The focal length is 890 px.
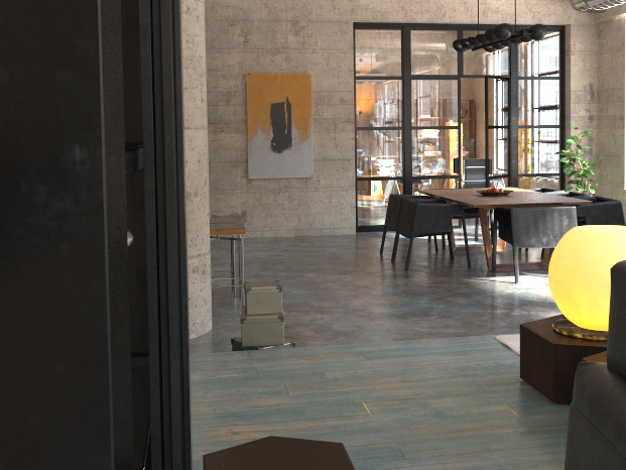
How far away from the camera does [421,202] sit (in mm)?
10283

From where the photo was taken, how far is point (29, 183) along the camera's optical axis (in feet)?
0.88

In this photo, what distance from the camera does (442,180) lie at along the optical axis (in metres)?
13.5

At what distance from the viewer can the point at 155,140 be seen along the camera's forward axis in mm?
1260

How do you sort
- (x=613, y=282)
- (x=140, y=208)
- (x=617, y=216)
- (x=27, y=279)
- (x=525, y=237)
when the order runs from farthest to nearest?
(x=617, y=216)
(x=525, y=237)
(x=613, y=282)
(x=140, y=208)
(x=27, y=279)

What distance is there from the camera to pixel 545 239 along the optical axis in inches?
345

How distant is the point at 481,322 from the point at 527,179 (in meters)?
7.15

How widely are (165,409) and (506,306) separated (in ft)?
21.7

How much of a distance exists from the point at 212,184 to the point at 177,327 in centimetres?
1172

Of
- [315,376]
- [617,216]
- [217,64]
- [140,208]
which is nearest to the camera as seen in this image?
[140,208]

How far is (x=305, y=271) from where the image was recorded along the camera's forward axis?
9.78 metres

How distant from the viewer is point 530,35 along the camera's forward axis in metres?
9.26

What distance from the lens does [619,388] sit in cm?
238

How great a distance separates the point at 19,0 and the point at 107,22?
0.03 meters

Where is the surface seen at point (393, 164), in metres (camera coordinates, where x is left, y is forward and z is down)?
(-1.22, 13.40, -1.06)

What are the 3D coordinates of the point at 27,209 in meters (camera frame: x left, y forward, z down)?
(0.08, 0.27, -0.01)

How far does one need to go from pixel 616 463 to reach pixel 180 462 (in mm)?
1402

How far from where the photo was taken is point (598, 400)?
7.92 feet

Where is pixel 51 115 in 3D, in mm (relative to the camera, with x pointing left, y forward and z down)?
(76, 268, -35)

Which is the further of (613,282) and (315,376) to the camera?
(315,376)

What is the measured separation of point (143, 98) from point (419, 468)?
1980mm

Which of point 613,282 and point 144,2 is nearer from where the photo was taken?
point 144,2

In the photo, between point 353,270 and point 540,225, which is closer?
point 540,225
